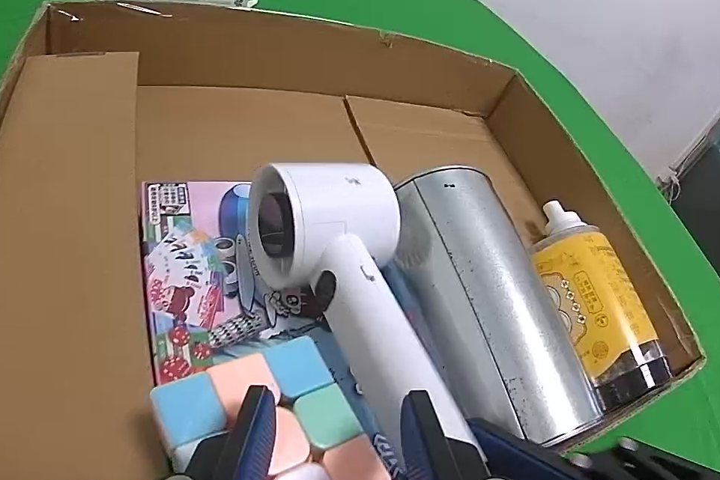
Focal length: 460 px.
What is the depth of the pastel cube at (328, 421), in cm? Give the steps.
True size ≈ 1.8 cm
Edge pixels: (313, 391), (340, 443)
Apparent size = √((340 - 313)² + (443 - 391)²) = 59 px
Depth = focal length × true size / apparent size = 460 × 1.8 / 59 = 14.0 cm
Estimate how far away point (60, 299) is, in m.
0.15
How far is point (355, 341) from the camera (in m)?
0.16
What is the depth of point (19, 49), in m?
0.20
